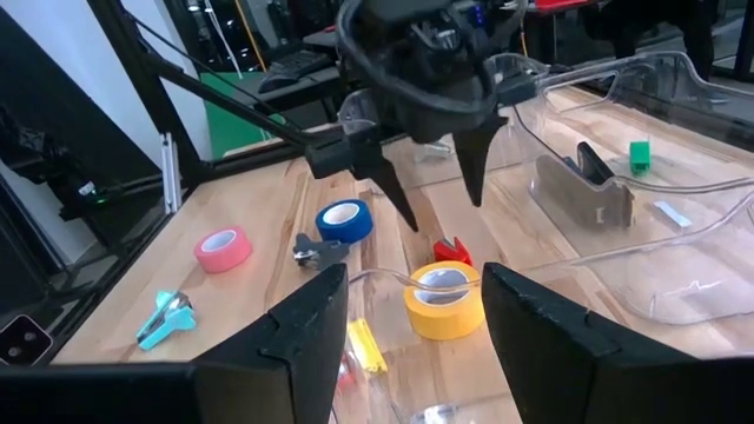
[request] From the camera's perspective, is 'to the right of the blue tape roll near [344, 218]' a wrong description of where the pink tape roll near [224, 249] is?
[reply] yes
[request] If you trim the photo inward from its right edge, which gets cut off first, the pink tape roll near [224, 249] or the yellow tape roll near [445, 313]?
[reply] the yellow tape roll
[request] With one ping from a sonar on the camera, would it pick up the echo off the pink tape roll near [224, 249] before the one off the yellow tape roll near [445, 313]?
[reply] no
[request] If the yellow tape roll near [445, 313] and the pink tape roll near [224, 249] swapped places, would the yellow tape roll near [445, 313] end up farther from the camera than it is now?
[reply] yes
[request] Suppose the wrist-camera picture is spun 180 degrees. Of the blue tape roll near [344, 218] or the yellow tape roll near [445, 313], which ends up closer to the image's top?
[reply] the yellow tape roll
